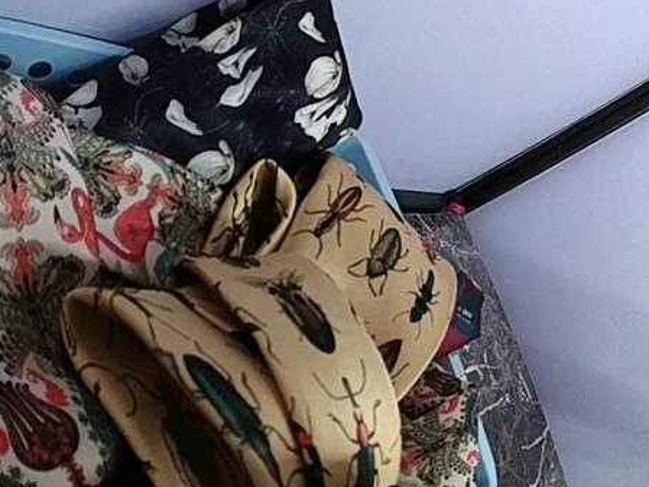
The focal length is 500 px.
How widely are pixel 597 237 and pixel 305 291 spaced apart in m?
0.611

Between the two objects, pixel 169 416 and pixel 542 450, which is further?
pixel 542 450

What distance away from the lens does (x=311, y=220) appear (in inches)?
6.20

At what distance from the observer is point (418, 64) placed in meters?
0.276

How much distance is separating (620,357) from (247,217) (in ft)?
2.008

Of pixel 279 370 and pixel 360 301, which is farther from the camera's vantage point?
pixel 360 301

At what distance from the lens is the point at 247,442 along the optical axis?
2.82 inches

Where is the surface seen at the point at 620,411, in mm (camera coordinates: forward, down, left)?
(567, 222, -406)

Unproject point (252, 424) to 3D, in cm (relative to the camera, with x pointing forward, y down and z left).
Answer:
(7.3, 2.8, 1.1)

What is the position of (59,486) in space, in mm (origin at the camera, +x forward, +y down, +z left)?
(65, 39, 42)

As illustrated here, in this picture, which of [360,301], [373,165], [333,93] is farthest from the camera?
[373,165]

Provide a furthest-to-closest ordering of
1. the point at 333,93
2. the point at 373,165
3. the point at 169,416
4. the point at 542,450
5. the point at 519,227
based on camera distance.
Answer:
the point at 519,227
the point at 542,450
the point at 373,165
the point at 333,93
the point at 169,416

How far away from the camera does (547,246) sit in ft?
2.064

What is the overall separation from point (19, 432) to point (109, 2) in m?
0.135

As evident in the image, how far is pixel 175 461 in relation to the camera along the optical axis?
74 millimetres

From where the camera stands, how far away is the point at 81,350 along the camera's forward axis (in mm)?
79

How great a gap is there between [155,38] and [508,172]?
1.838 feet

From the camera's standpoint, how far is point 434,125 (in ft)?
1.258

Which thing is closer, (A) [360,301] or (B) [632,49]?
(A) [360,301]

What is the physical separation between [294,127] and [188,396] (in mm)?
115

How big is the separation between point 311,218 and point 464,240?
1.509 feet

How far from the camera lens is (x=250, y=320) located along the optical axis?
3.31 inches

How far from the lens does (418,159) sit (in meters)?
0.455
